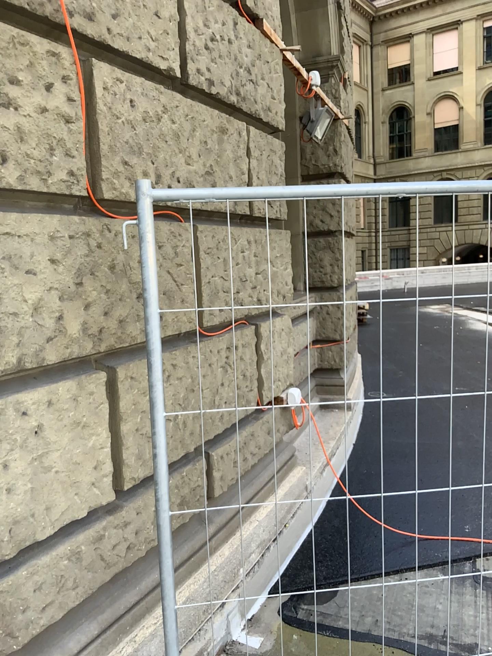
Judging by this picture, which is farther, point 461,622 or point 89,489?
point 461,622

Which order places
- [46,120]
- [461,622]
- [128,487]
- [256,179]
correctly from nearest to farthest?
1. [46,120]
2. [128,487]
3. [461,622]
4. [256,179]

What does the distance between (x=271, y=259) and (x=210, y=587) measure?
5.54ft

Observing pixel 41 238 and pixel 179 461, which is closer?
pixel 41 238

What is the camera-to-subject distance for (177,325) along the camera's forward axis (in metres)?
2.25

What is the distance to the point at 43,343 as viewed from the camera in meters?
1.62

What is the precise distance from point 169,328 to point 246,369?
70 centimetres

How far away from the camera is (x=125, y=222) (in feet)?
6.36

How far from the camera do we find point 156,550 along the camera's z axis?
2166 mm

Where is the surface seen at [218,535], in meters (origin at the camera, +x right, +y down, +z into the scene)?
(-0.14, 0.98, 2.56)

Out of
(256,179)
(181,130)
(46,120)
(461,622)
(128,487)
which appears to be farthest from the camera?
(256,179)

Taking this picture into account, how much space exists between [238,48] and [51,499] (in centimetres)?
221

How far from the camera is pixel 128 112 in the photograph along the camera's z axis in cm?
192

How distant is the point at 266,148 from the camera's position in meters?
3.06

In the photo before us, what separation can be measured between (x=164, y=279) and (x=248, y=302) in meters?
0.67

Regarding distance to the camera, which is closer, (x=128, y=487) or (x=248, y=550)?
(x=128, y=487)

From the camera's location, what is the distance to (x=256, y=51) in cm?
289

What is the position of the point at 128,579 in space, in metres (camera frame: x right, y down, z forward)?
(-0.44, 0.94, 2.04)

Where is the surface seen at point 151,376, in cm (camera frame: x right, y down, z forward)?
(-26, 14, 151)

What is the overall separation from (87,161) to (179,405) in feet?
3.28

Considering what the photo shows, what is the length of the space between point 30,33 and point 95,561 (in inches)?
64.4

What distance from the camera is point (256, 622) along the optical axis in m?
2.60

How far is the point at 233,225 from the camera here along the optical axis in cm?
281
